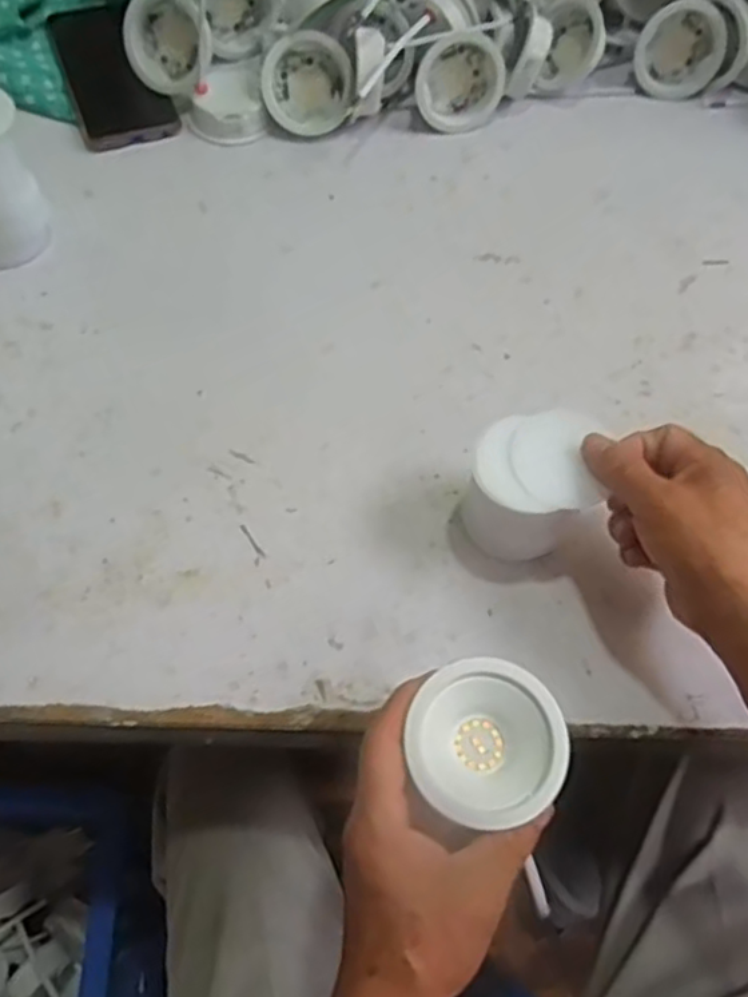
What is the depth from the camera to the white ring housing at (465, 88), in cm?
64.4
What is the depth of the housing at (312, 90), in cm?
63.7
